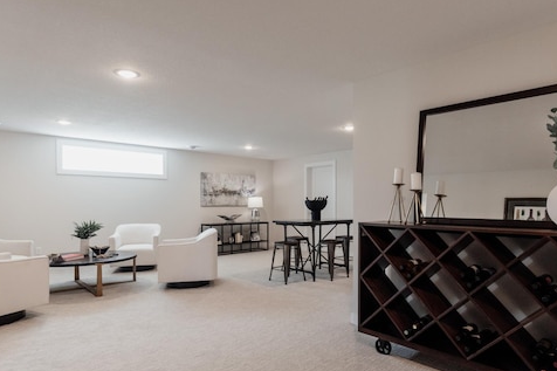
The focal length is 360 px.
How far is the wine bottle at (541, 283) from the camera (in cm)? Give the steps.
Edges: (532, 286), (553, 278)
Actual size: about 13.1 cm
Size in the image = sqrt((553 - 532)^2 + (286 - 278)^2) = 22 px
Distance = focal length * actual size / size in the image = 360 * 13.1 / 22 = 214.4 cm
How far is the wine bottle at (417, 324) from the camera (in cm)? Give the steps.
Edges: (403, 335), (431, 317)
Actual size: about 22.8 cm
Size in the image = sqrt((431 - 403)^2 + (335 - 317)^2) = 33 px
Distance = focal length * actual size / size in the image = 360 * 22.8 / 33 = 248.7 cm
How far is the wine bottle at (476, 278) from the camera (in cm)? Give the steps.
Edges: (465, 287), (495, 268)
Actual size: about 22.8 cm
Size in the image = sqrt((495 - 465)^2 + (287 - 268)^2) = 36 px
Distance = focal length * actual size / size in the image = 360 * 22.8 / 36 = 228.0 cm
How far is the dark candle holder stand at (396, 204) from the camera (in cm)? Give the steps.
Edges: (398, 184), (396, 222)
Actual size: about 31.6 cm
Size in the image = sqrt((398 - 396)^2 + (222 - 184)^2) = 38 px
Distance = focal length * actual size / size in the image = 360 * 31.6 / 38 = 299.4 cm
